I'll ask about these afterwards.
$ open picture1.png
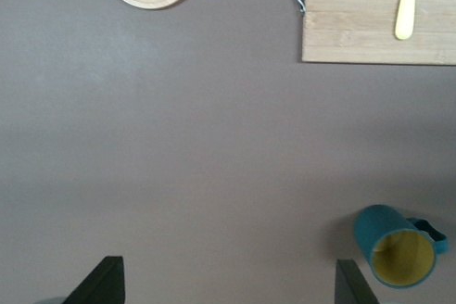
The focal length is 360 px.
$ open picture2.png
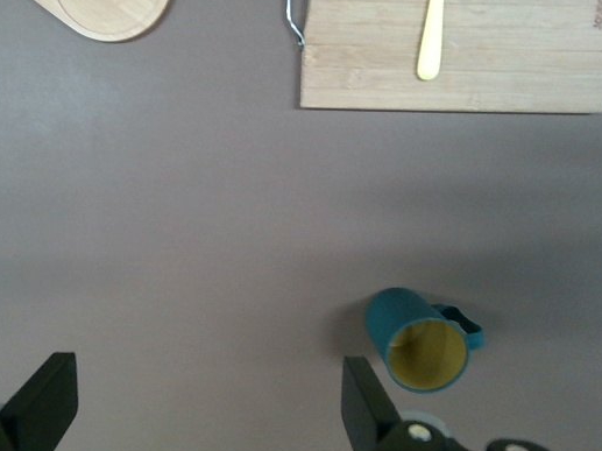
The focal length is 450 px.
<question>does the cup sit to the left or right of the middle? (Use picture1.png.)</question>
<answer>right</answer>
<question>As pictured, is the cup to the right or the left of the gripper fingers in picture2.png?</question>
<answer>right</answer>
